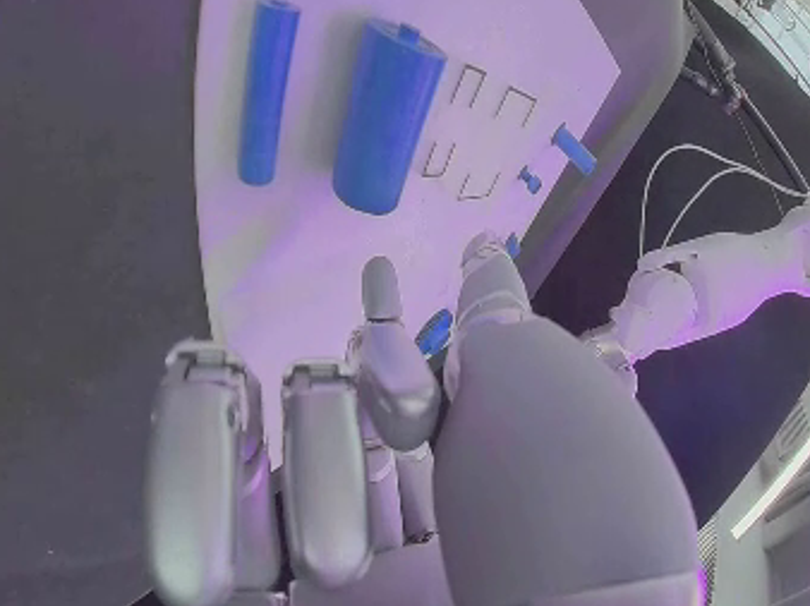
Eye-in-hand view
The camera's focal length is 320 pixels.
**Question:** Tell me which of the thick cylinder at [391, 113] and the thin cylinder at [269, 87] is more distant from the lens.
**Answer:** thick cylinder

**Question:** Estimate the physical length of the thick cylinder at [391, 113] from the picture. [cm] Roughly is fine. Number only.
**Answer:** 6

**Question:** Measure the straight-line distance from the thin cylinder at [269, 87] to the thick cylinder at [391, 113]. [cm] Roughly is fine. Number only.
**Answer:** 4

